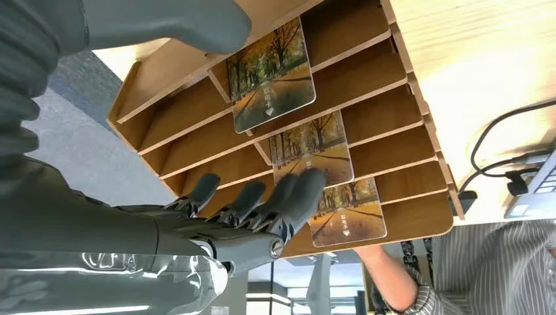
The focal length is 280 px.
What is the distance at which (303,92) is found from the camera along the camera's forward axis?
11.7 cm

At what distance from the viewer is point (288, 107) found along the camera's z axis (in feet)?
0.392

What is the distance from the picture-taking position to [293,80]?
0.396 feet
